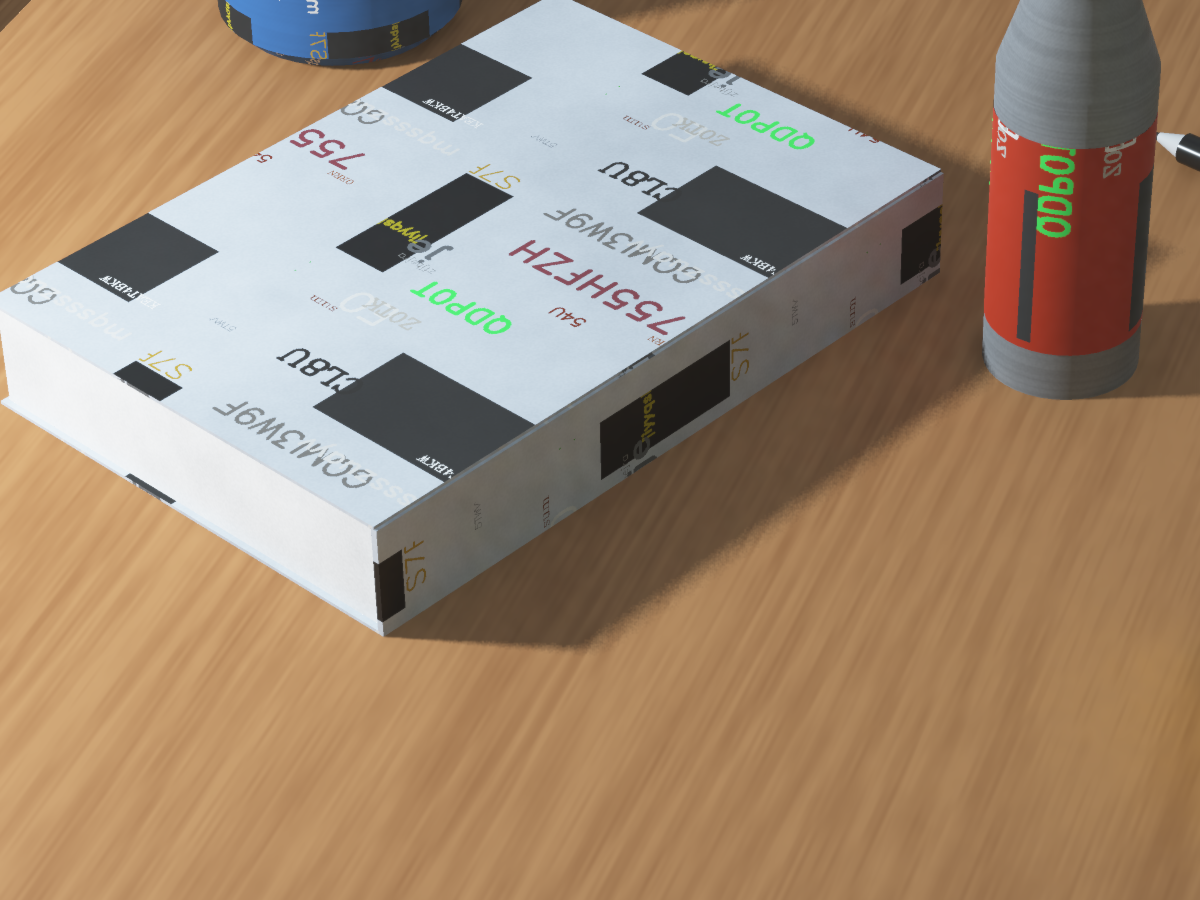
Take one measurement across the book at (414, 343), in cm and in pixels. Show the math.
Real size ≈ 23.2 cm
Opposite edges: (144, 489), (832, 119)
Apparent size = √((832 - 144)² + (489 - 119)²) = 781 px
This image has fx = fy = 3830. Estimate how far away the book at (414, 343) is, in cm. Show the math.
Distance from the camera = focal length · real size / apparent size = 3830 · 23.2 / 781 = 113.8 cm
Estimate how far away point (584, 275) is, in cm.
105.1
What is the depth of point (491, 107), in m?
1.123
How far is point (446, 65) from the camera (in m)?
1.143
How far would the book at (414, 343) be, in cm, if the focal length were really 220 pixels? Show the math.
Distance from the camera = focal length · real size / apparent size = 220 · 23.2 / 781 = 6.5 cm
